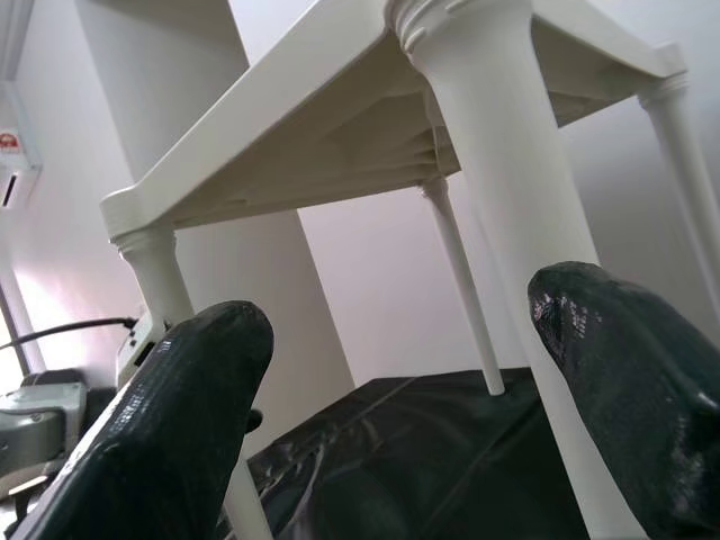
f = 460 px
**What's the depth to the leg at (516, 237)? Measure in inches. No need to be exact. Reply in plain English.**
The range from the camera to the leg at (516, 237) is 6 in.

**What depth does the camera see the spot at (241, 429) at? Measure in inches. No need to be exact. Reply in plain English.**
From the viewpoint of this photo, the spot at (241, 429) is 3 in away.

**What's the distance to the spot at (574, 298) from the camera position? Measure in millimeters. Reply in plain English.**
The camera sees the spot at (574, 298) at a depth of 84 mm.

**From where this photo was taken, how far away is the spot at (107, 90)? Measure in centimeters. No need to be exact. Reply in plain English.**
Along the camera's viewing axis, the spot at (107, 90) is 94 cm out.

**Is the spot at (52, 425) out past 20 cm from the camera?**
Yes

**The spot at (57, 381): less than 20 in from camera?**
Yes

